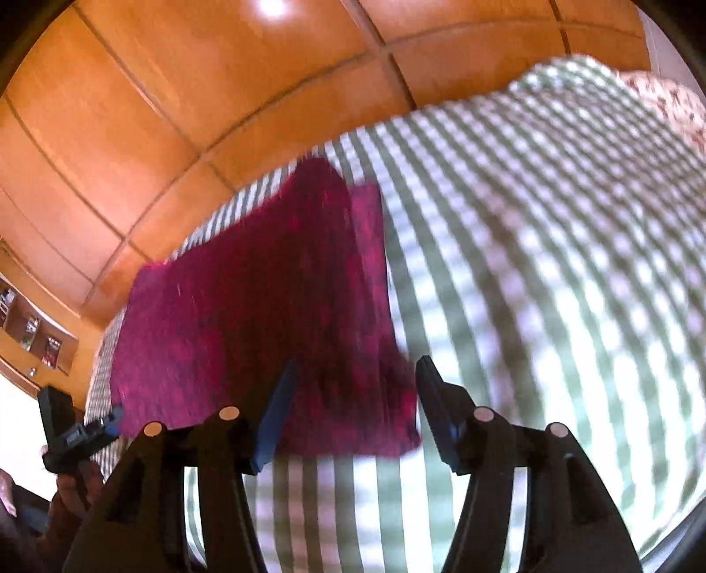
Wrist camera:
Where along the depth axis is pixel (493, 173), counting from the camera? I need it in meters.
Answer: 0.235 m
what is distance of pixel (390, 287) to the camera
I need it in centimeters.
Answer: 21.1 cm
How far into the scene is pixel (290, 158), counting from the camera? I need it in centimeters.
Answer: 47.8 cm
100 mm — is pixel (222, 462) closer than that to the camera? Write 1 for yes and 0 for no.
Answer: 1
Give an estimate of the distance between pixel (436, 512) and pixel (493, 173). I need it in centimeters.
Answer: 29.6 cm
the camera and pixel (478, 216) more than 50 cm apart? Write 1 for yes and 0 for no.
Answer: 0
